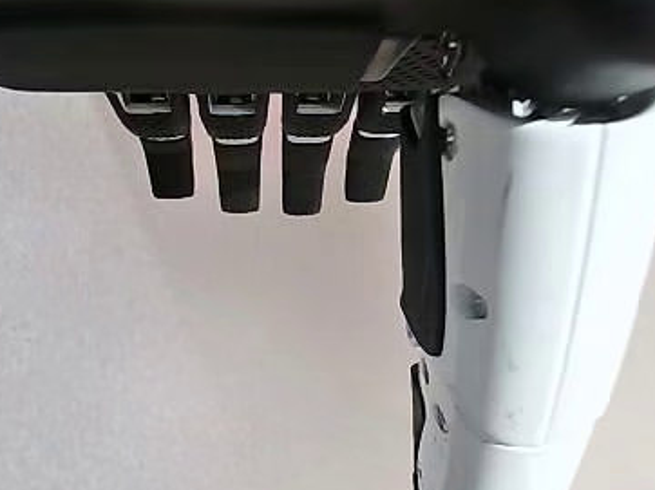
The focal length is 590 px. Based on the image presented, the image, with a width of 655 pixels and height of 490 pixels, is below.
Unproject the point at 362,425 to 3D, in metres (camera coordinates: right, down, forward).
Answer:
(0.062, 0.333, 1.076)

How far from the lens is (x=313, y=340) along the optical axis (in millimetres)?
1031

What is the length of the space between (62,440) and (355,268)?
68.0cm

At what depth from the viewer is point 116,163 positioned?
78.3cm

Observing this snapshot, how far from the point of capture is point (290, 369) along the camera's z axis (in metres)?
0.96

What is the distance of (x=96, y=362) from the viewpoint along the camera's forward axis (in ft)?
2.26

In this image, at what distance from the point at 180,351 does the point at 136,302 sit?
0.312 feet

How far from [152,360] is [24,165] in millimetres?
293

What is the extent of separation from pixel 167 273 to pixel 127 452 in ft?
0.80

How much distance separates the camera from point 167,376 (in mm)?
767

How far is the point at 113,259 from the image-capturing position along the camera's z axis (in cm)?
74.1

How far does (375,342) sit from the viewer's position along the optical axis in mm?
1178

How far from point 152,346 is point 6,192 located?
0.870 feet

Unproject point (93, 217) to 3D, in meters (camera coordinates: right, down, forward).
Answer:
(-0.303, -0.034, 0.731)

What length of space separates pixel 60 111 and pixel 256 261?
0.38 meters

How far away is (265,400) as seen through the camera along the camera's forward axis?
0.90 metres

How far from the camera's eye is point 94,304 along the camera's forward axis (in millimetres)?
705

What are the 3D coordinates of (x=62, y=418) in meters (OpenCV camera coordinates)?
(-0.301, 0.197, 0.637)
